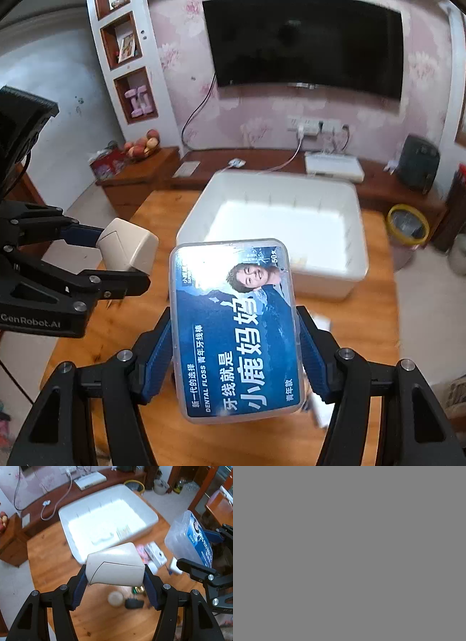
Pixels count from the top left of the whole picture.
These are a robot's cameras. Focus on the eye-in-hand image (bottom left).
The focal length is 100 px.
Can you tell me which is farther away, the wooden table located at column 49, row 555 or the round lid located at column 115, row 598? The wooden table
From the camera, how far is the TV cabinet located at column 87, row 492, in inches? Approx. 36.4 in
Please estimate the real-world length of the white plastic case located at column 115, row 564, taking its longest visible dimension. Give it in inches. Approx. 2.4 in
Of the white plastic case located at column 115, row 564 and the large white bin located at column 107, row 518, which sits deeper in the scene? The large white bin
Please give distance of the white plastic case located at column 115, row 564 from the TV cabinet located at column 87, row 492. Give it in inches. Approx. 39.1 in
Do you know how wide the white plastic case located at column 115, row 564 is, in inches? Approx. 1.7 in
